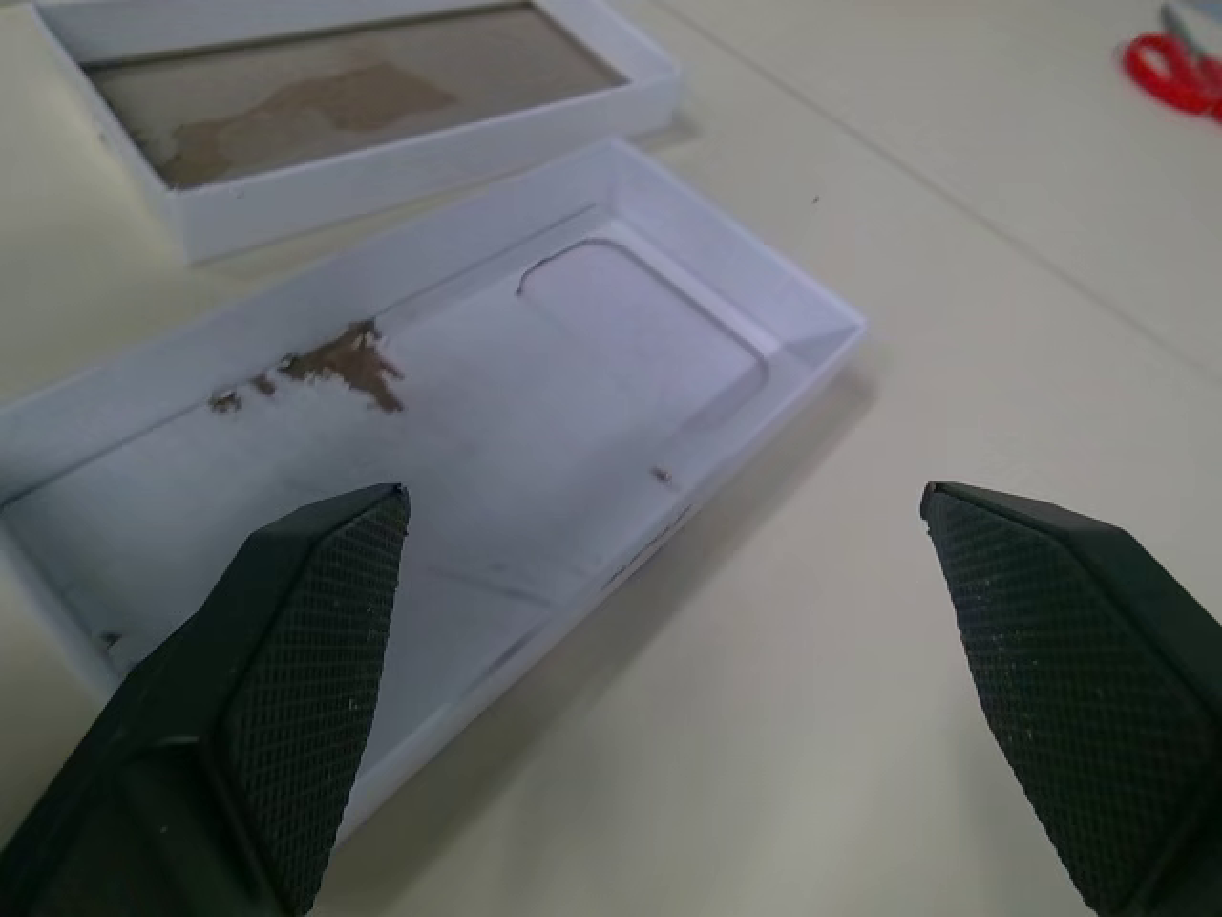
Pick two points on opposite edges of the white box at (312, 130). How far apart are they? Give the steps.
Physical size ≈ 18.5 cm
Endpoints: (98, 130), (646, 130)
Size in pixels = 646 − 98 = 548 px
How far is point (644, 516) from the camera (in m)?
0.189
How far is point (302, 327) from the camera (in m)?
0.195
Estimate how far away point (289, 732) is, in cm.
6.5
